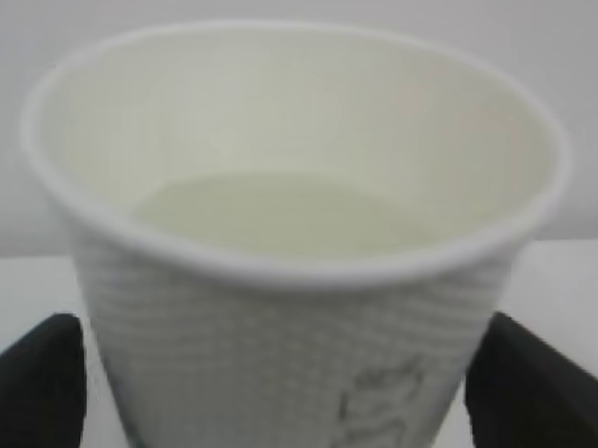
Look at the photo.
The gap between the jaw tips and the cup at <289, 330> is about 1.9 inches.
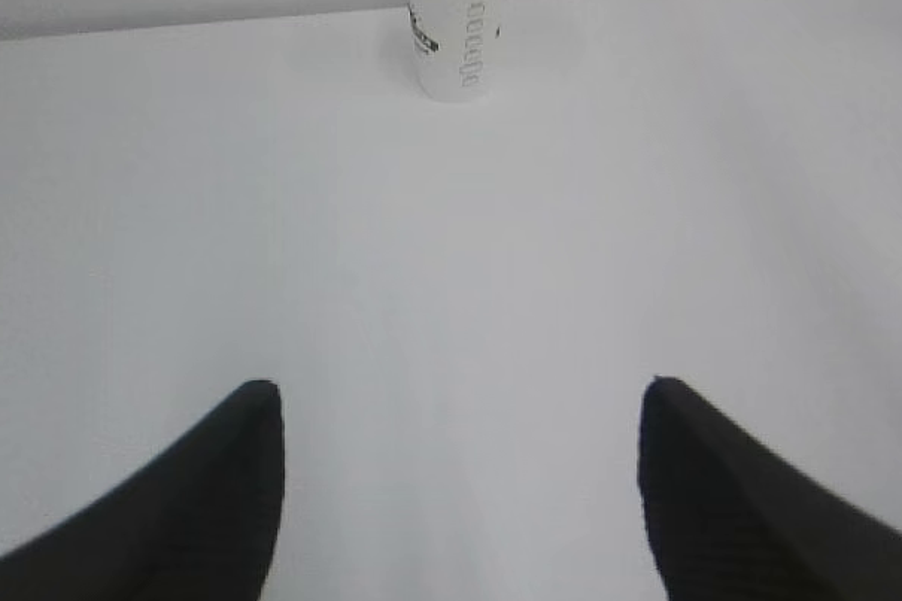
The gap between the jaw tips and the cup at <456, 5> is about 16.8 inches.
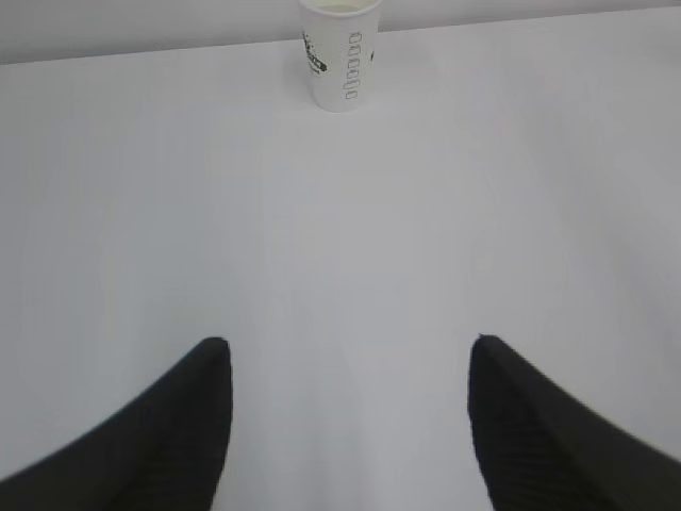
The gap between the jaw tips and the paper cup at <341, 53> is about 16.5 inches.
